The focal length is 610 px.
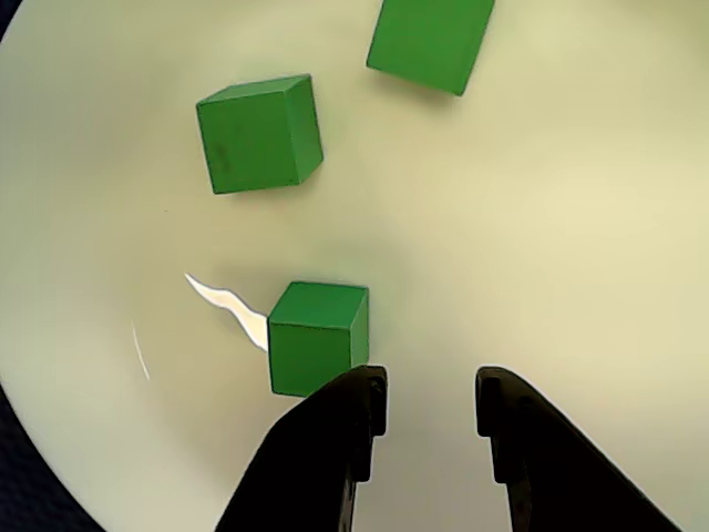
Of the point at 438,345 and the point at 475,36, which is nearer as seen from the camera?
the point at 475,36

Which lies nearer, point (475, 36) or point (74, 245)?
point (475, 36)

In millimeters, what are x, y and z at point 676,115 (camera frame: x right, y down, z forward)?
(70, -37, 134)

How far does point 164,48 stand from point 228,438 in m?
0.129

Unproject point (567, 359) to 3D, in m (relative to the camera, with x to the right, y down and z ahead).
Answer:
(0.048, 0.028, 0.167)

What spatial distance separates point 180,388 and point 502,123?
0.428ft

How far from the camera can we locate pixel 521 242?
0.158m

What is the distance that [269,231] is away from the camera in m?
0.164

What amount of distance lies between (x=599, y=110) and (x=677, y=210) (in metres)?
0.034

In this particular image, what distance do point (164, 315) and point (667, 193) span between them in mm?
150

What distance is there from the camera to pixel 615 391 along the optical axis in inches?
6.63

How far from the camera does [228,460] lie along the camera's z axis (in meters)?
0.197

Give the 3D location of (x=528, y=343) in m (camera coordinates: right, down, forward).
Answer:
(0.037, 0.023, 0.167)

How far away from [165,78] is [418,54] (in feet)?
0.228

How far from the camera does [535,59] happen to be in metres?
0.135

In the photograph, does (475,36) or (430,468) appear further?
(430,468)

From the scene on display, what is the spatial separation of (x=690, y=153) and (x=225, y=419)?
0.540 feet

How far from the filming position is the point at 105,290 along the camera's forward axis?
0.560ft

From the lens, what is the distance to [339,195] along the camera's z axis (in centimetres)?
15.8

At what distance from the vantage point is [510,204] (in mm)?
154

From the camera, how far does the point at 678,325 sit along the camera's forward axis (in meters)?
0.156
